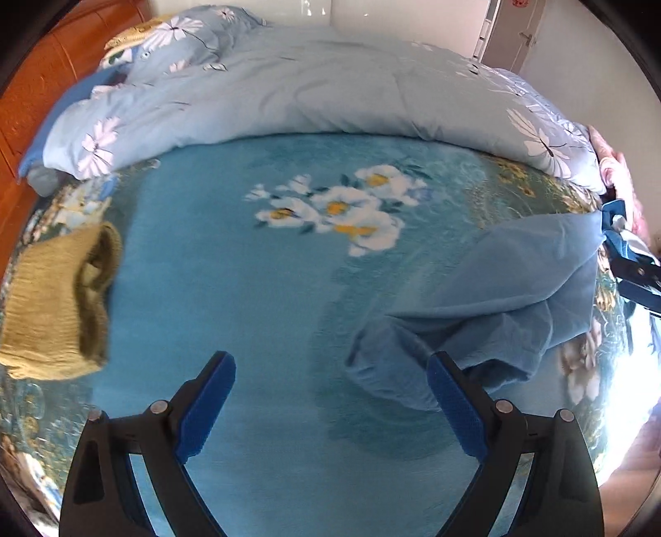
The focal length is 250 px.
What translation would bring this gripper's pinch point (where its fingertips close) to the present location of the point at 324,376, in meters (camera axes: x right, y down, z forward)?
(-0.004, 0.046, 0.080)

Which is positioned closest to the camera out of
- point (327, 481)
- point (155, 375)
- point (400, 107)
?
point (327, 481)

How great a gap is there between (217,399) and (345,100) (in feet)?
1.363

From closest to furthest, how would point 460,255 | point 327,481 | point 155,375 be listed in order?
point 327,481
point 155,375
point 460,255

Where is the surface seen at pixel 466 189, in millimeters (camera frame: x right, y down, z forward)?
(203, -140, 319)

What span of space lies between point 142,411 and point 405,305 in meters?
0.288

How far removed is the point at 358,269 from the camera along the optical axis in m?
0.257

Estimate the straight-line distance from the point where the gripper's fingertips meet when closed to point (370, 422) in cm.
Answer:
11.0

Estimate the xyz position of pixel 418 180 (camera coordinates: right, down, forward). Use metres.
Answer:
(0.125, -0.144, 0.319)

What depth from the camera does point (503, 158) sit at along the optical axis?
370 mm

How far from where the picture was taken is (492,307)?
0.184m

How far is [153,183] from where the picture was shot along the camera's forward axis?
306mm

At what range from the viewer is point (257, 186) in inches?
11.95

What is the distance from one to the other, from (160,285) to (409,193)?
0.324 metres

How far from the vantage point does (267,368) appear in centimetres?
21.1

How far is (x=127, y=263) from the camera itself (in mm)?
247

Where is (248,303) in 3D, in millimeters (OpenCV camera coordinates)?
(-78, 19, 237)

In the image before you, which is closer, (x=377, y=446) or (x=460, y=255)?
(x=377, y=446)

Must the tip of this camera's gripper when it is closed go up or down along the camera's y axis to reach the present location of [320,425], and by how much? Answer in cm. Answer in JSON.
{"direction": "down", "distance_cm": 8.5}

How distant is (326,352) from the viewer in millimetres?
220

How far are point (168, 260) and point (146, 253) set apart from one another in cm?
4.2

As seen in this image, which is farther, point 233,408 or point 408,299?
point 408,299

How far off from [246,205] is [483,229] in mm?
306

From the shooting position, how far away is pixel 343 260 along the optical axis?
26.1cm

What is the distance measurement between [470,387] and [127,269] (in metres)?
0.353

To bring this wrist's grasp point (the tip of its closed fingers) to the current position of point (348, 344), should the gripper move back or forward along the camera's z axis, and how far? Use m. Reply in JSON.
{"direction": "forward", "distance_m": 0.093}
